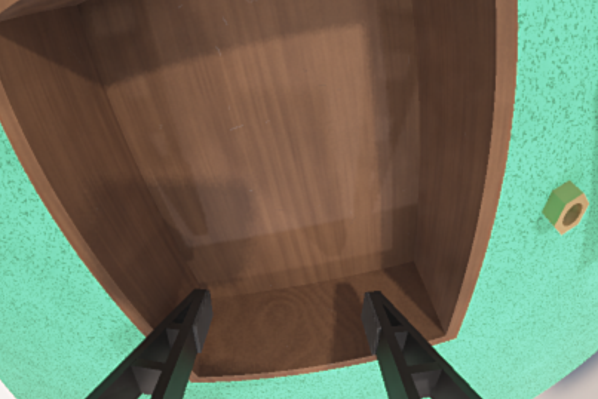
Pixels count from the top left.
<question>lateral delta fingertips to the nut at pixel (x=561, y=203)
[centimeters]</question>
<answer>15 centimeters right</answer>
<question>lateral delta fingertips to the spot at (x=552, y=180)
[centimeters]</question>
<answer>14 centimeters right</answer>
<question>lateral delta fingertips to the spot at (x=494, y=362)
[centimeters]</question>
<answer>22 centimeters right</answer>
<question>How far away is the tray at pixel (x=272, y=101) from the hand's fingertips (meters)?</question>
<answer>0.08 meters</answer>
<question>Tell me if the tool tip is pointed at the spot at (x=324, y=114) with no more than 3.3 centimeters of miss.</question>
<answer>No</answer>
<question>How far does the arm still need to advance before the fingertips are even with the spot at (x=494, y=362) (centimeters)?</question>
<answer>10 centimeters</answer>
